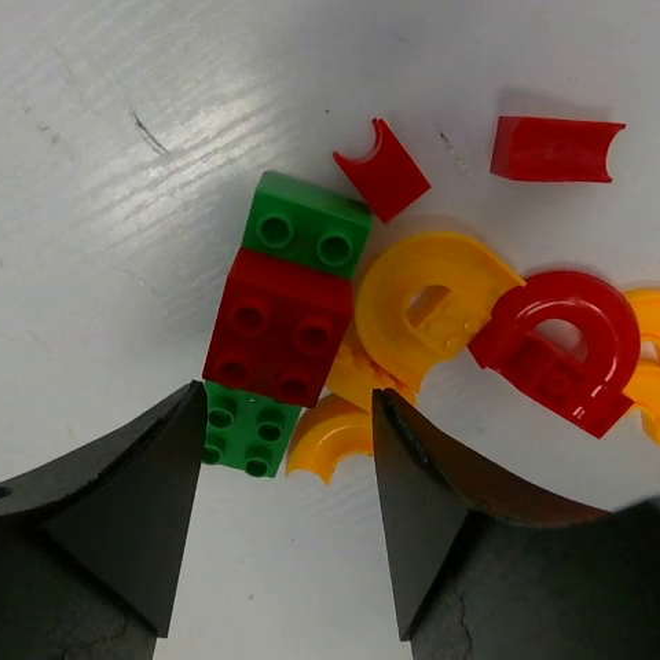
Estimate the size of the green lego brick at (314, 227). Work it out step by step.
Real size: about 3.1 cm
Endpoints: (251, 206), (365, 244)
Apparent size = sqrt((365 - 251)^2 + (244 - 206)^2) = 120 px
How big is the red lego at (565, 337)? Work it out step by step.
Real size: about 4.7 cm
Endpoints: (501, 297), (629, 378)
Apparent size = sqrt((629 - 501)^2 + (378 - 297)^2) = 151 px
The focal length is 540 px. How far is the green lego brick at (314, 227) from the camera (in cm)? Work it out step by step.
Depth = focal length * real size / apparent size = 540 * 3.1 / 120 = 13.9 cm
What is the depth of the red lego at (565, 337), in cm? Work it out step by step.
Depth = focal length * real size / apparent size = 540 * 4.7 / 151 = 16.8 cm
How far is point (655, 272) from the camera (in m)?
0.165
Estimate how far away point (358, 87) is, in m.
0.146
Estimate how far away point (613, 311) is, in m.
0.160
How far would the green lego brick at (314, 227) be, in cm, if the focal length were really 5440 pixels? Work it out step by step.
Depth = focal length * real size / apparent size = 5440 * 3.1 / 120 = 140.5 cm
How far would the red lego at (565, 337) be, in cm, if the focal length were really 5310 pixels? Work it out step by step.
Depth = focal length * real size / apparent size = 5310 * 4.7 / 151 = 165.3 cm
